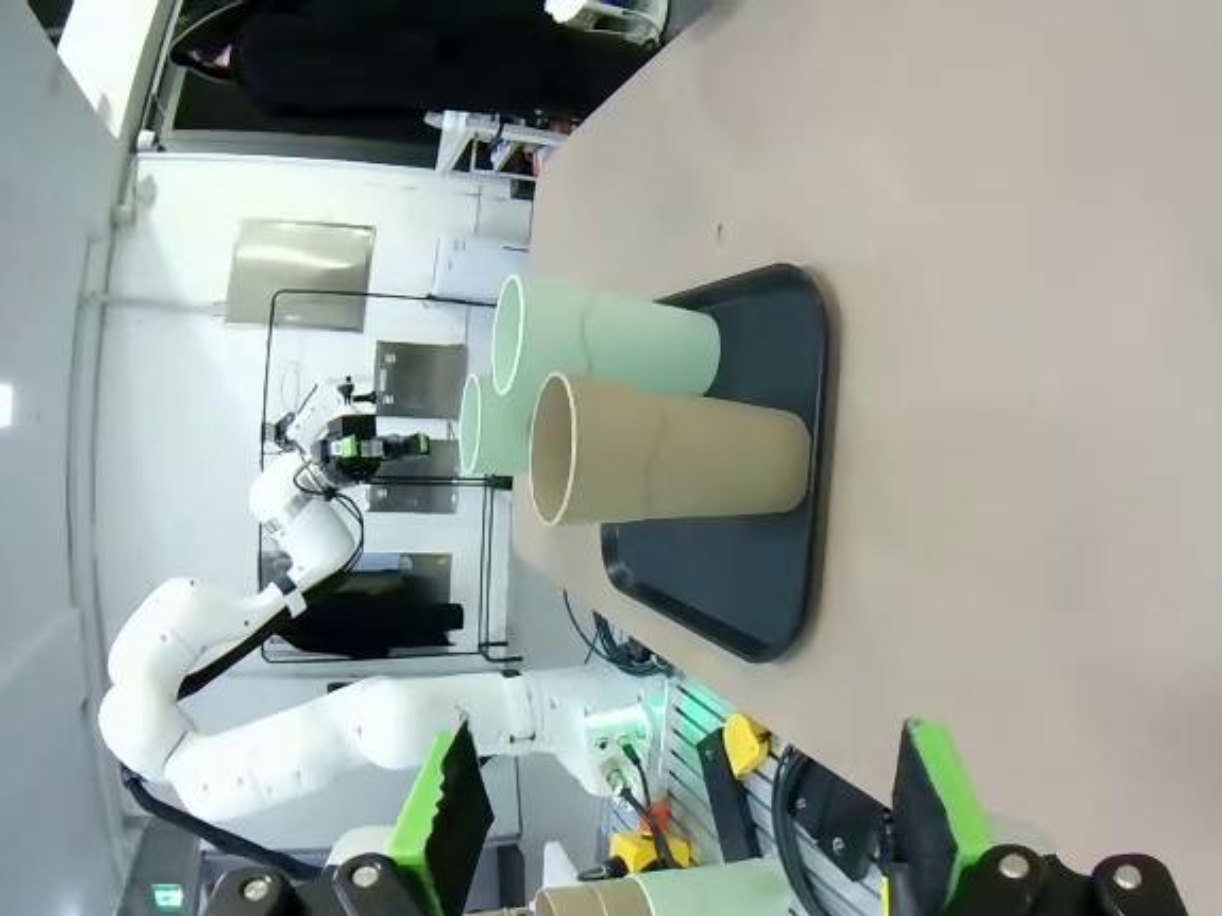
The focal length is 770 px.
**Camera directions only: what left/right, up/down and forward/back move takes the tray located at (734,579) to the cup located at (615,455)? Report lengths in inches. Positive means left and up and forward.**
2.8, 2.9, -5.8

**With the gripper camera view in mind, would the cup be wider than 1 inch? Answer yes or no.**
yes

